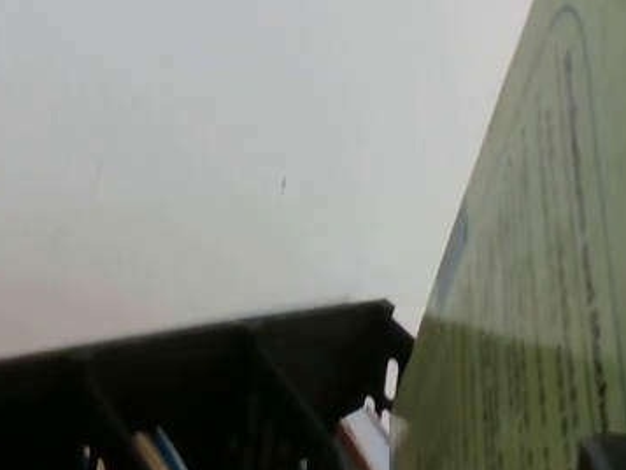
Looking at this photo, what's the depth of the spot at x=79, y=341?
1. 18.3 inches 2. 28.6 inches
1.
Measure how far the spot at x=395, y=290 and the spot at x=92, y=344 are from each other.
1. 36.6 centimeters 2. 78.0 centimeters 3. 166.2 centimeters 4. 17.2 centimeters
4.
